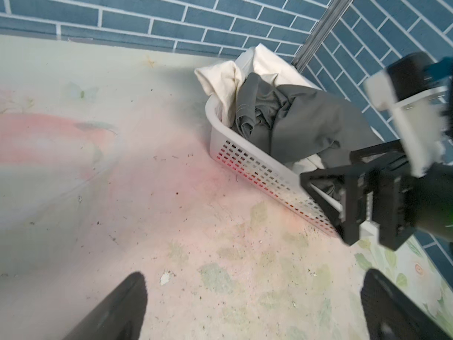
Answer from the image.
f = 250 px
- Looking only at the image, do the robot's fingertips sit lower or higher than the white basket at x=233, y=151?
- lower
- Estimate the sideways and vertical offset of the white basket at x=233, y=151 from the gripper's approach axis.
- left: 2.5 cm, down: 9.8 cm
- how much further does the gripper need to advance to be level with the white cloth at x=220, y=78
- 29.7 cm
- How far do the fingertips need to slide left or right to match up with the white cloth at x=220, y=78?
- left: 4.2 cm
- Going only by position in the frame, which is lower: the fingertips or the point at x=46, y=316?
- the point at x=46, y=316
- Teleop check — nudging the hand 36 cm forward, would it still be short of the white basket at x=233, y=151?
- no
